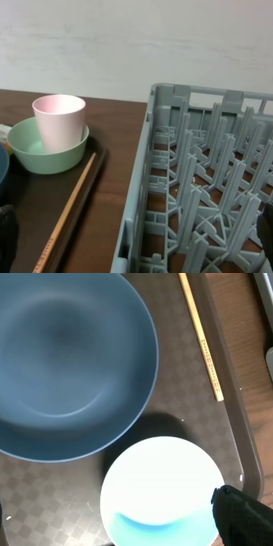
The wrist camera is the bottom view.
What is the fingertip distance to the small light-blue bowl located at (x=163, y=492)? 20.5 cm.
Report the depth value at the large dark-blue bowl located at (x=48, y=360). 28.3 cm.
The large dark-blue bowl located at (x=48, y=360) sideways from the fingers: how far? Left by 6.2 cm.
